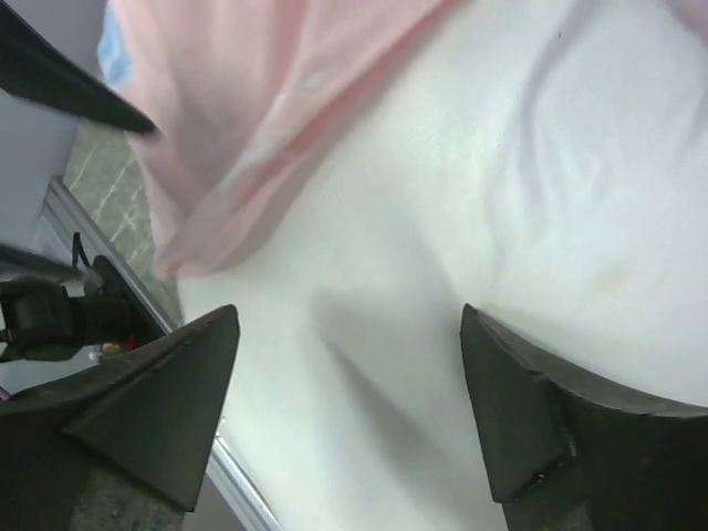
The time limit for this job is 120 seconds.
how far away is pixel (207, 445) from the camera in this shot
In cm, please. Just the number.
12.3

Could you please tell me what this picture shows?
Dark gripper fingers are positioned over a large white cloth item, with pink fabric lying across its upper part.

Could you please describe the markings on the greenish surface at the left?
Pale, irregular crossing lines

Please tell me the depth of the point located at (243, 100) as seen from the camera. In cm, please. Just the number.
19.8

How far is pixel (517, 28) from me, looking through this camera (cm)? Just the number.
13.2

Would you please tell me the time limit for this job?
120 seconds

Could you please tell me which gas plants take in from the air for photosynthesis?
Carbon dioxide

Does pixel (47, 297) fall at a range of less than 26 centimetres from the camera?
Nope

